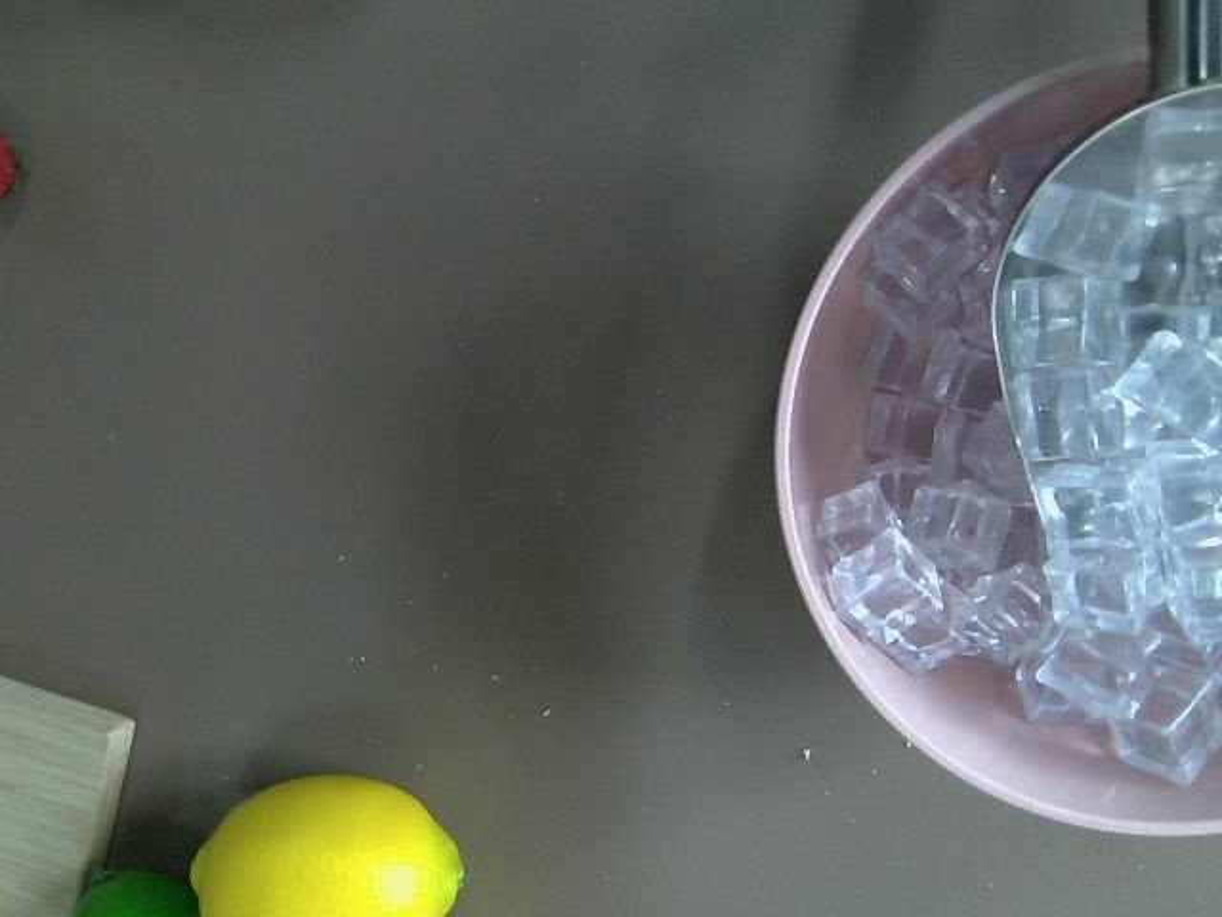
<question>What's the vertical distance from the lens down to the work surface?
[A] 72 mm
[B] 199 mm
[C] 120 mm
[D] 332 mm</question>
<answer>D</answer>
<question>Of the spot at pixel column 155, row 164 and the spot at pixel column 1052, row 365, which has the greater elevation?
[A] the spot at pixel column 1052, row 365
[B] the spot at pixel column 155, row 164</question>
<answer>A</answer>
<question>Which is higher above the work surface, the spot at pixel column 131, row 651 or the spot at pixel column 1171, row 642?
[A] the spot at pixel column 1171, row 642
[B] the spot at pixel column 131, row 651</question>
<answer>A</answer>
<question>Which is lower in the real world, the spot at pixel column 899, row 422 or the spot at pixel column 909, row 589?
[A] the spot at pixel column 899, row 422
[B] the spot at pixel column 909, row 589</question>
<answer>A</answer>
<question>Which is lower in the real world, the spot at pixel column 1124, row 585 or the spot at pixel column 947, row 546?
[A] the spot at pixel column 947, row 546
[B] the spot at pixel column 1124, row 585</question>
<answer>A</answer>
